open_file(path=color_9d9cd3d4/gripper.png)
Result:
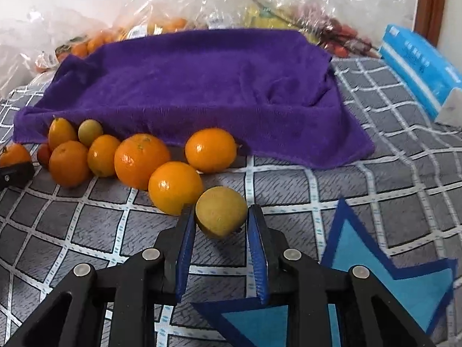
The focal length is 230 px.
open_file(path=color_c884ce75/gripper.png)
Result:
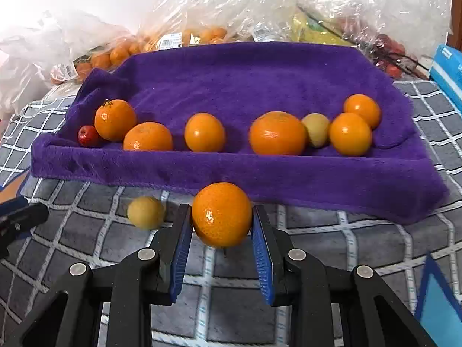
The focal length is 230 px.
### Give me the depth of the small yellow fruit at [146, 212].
14 cm

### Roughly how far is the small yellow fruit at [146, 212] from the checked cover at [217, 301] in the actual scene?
7 cm

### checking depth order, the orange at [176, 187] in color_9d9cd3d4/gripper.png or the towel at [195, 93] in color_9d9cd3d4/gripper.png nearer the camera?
The orange

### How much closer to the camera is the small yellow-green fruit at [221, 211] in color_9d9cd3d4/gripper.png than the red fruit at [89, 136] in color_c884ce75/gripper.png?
10 cm

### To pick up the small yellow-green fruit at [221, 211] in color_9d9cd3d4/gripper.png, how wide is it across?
3 cm

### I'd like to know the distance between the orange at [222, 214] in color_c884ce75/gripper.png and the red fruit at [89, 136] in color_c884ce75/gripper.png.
17 cm

